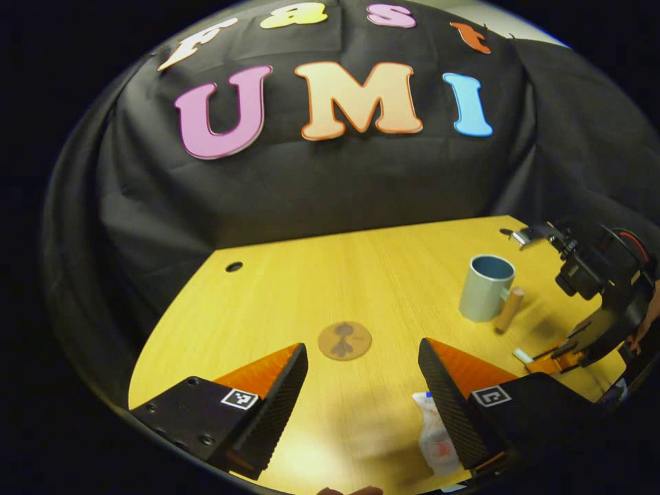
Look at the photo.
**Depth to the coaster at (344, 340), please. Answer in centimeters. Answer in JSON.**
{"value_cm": 30.6}

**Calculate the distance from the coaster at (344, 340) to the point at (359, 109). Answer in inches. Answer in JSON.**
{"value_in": 24.2}

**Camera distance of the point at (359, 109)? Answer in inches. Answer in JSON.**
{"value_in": 19.2}

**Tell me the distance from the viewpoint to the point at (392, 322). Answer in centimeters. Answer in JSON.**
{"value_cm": 32.8}

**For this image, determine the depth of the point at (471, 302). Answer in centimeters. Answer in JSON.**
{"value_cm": 27.8}

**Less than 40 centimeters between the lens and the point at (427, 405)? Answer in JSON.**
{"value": true}

